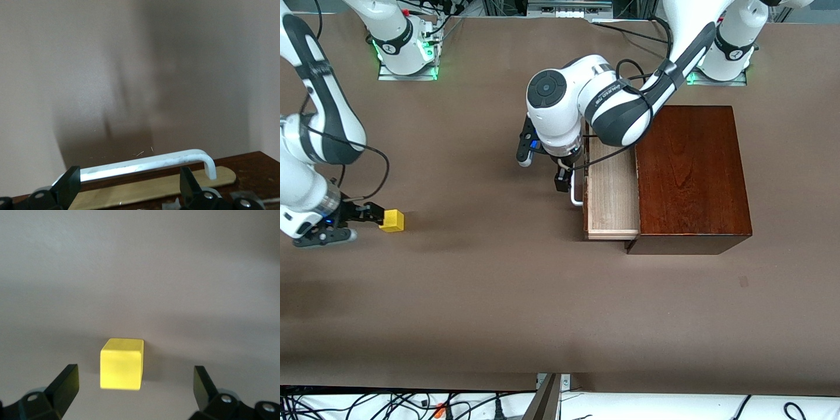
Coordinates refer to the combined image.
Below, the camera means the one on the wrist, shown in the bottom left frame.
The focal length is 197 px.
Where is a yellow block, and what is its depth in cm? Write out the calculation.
Location: (122, 364)
Opposite edges: (120, 389), (122, 338)
Apparent size = √((122 - 120)² + (389 - 338)²) = 51 px
True size ≈ 6.5 cm
Depth = focal length × true size / apparent size = 197 × 6.5 / 51 = 25.1 cm
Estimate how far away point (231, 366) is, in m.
0.279
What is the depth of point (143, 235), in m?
0.262
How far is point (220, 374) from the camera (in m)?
0.280
